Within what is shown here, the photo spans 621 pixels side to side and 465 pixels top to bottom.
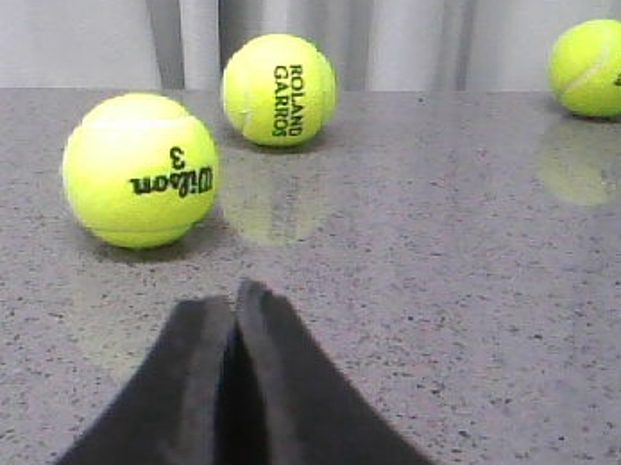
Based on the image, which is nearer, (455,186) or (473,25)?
(455,186)

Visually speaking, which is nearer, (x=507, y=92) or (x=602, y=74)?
(x=602, y=74)

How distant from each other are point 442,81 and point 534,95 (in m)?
0.067

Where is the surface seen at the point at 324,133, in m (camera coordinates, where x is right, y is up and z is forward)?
(0.009, 0.063, 0.557)

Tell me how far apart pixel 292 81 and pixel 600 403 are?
0.258 m

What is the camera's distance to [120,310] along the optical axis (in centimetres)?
33.4

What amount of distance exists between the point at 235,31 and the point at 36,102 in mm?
156

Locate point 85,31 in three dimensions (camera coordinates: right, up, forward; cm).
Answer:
(-16.3, 14.5, 61.5)

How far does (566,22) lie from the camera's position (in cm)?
66.3

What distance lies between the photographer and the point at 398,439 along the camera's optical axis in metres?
0.084

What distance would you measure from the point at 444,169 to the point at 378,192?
0.192 ft

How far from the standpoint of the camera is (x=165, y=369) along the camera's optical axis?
98 mm

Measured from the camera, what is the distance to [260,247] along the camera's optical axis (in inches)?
15.46

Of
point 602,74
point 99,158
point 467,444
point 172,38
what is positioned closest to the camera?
point 467,444

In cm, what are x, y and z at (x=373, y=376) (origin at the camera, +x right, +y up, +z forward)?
(2.1, -4.8, 30.5)

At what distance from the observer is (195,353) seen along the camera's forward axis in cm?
10.2

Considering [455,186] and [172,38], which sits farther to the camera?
[172,38]

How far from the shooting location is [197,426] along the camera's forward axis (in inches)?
3.37

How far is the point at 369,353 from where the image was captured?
31.7cm

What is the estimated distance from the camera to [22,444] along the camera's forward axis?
26.0cm

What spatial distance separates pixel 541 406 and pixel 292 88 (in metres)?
0.252

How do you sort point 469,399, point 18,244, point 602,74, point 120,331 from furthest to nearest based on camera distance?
point 602,74
point 18,244
point 120,331
point 469,399

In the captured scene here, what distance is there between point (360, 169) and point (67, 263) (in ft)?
0.627
